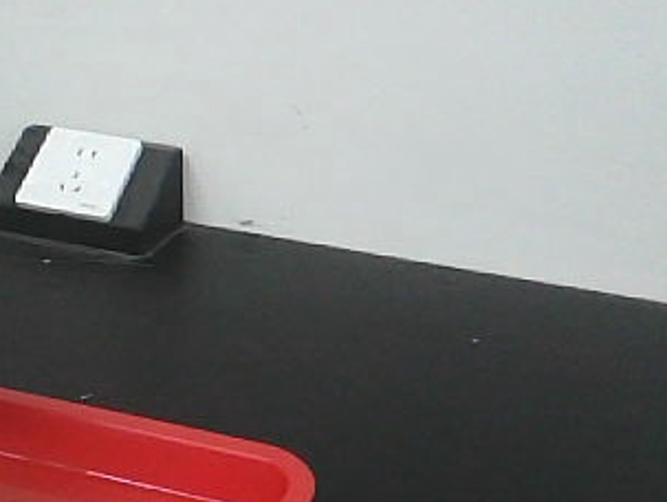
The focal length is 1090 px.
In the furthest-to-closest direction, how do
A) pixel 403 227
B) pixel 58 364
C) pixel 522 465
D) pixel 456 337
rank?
pixel 403 227 → pixel 456 337 → pixel 58 364 → pixel 522 465

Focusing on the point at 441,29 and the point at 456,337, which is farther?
the point at 441,29

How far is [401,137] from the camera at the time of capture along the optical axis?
893mm

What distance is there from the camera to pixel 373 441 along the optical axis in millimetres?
660

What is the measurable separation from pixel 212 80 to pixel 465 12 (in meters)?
0.217

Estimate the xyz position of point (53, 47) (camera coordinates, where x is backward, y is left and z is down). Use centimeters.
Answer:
(-94.5, 24.1, -17.5)

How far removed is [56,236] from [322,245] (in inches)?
8.87

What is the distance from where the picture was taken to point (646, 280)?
0.884m

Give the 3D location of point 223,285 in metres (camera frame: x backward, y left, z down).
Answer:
(-0.852, 0.087, 0.027)

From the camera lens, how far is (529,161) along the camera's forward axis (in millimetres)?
873

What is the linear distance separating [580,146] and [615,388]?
0.208m

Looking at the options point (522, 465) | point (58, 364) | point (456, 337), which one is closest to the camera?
point (522, 465)

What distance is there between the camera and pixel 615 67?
83.0cm

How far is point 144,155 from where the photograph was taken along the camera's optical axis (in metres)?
0.929

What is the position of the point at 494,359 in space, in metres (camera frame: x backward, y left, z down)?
(-0.771, -0.113, 0.078)

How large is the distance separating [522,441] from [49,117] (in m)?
0.532

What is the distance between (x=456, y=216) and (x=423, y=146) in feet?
0.213

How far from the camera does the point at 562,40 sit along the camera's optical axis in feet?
2.731

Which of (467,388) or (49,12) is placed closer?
(467,388)

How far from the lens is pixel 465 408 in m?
0.705

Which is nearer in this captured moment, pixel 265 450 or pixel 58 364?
pixel 265 450

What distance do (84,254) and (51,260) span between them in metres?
0.029

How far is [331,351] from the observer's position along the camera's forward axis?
0.763m
